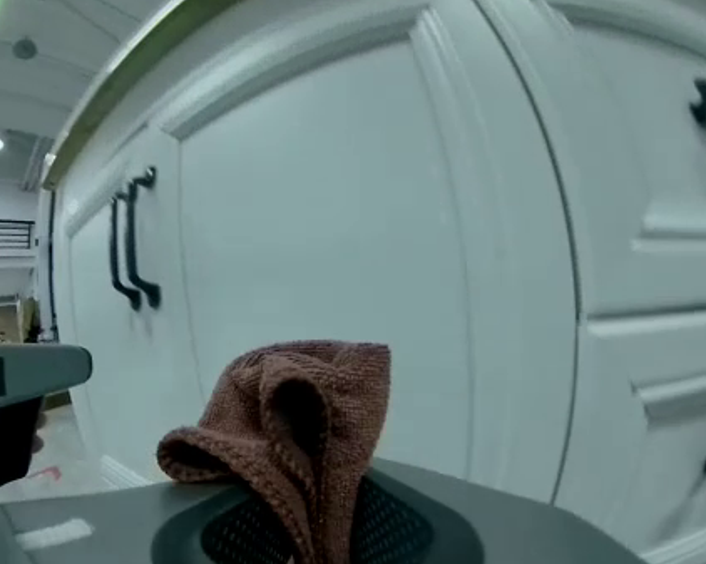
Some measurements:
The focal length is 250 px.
> Can you tell how far the spot at (390, 228) is from the camera? No need to be exact.
5 inches
> How far into the scene is the spot at (355, 101), counting from the camera? No need to be exact.
5 inches
> So how far is the spot at (454, 328) from the spot at (390, 228)? No need to be exact.
2 inches
> Determine whether the spot at (432, 223) is located at a distance greater than 11 inches from the camera. Reply YES or NO.
NO
> From this vantage point, how far off is the spot at (383, 101)? No need to be exact.
5 inches
